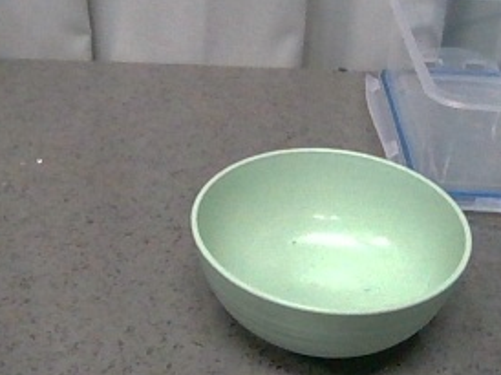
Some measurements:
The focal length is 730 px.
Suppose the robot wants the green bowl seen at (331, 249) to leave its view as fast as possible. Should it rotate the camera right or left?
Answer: left
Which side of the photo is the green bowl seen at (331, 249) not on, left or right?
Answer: left
